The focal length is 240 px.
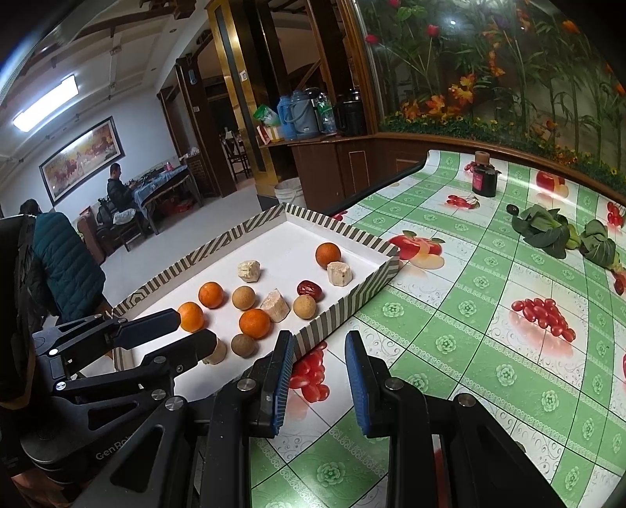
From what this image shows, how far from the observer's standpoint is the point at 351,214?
1.360 ft

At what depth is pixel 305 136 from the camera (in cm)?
145.7

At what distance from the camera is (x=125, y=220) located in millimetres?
2772

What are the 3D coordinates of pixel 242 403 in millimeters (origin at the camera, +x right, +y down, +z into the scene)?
(-23, 40, 68)

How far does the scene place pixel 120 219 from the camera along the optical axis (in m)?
2.688

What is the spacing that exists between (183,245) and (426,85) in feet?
8.762

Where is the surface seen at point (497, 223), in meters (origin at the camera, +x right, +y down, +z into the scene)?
(0.309, -0.092, 0.317)

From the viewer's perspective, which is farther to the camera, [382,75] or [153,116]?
[153,116]

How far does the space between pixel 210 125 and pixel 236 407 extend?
4.003 meters

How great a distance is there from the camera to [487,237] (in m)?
0.295

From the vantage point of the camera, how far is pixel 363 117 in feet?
3.950

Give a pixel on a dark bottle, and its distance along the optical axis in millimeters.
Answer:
(484, 177), 371 millimeters

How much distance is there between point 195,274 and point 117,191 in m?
3.965

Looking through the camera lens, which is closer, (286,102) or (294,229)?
(294,229)

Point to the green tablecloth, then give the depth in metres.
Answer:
(469,312), 0.212 metres

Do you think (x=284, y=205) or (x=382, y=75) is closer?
(x=284, y=205)

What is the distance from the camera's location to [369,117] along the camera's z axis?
3.913ft

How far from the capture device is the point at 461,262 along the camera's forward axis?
10.63 inches

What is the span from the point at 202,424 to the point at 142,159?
511.4 cm
